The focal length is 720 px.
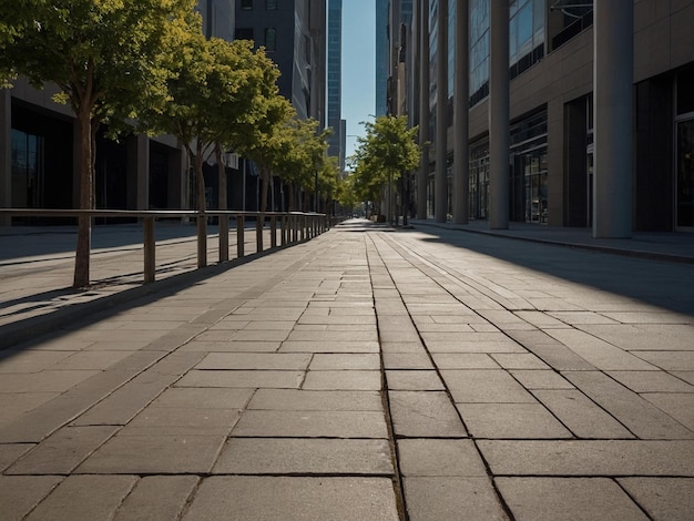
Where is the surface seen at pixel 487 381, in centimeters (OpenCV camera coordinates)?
(87, 75, 449)

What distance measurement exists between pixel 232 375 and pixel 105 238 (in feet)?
62.7

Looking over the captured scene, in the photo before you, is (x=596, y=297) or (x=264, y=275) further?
(x=264, y=275)

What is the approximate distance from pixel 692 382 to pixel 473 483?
2.37m

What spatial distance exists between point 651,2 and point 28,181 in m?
29.0

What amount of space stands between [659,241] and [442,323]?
52.6 ft

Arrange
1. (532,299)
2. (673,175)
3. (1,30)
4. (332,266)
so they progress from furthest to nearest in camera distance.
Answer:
(673,175) → (332,266) → (532,299) → (1,30)

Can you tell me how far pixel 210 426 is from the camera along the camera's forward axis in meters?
3.57

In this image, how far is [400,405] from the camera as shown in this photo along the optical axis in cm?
393

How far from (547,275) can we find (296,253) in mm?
8096

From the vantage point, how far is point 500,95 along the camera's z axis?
34812 mm

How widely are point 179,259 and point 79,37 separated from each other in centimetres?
539

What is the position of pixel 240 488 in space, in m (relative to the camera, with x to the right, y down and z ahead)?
(-0.41, 0.87, 2.76)

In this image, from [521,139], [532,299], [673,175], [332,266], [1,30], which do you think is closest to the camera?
[1,30]

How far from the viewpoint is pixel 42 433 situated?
347 cm

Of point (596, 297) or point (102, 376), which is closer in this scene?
point (102, 376)

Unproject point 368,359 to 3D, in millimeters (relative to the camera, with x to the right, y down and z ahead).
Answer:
(155, 711, 5191)

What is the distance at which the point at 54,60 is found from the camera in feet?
29.9

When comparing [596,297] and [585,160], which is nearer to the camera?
[596,297]

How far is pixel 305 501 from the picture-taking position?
104 inches

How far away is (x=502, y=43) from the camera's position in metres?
35.2

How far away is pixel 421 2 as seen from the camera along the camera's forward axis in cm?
6869

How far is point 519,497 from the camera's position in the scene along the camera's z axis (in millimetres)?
2672
